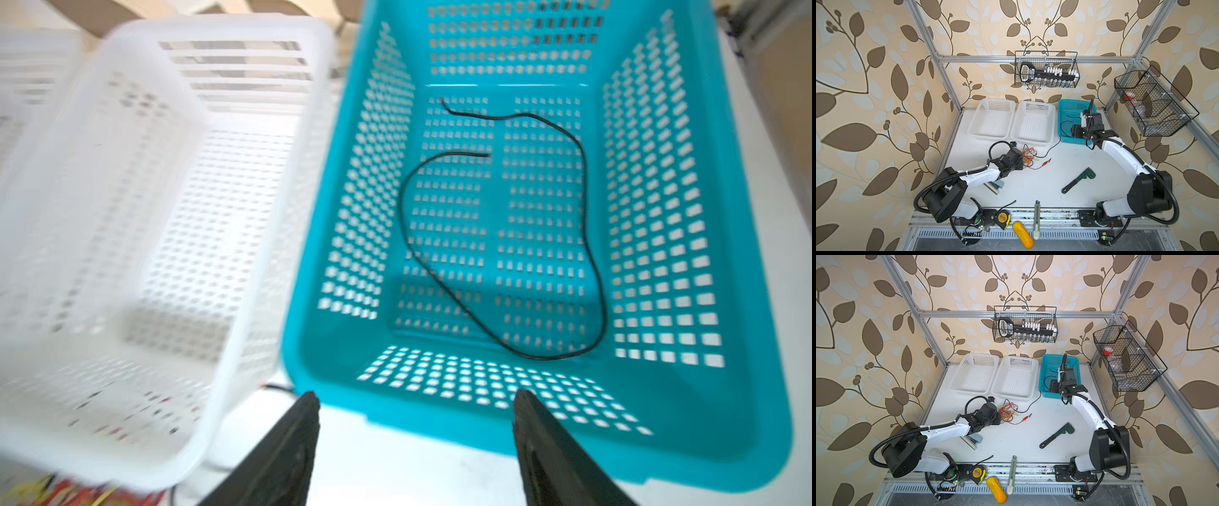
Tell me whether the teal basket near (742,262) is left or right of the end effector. right
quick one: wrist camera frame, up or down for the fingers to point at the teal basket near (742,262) up
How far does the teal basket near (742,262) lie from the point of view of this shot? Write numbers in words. fifteen centimetres
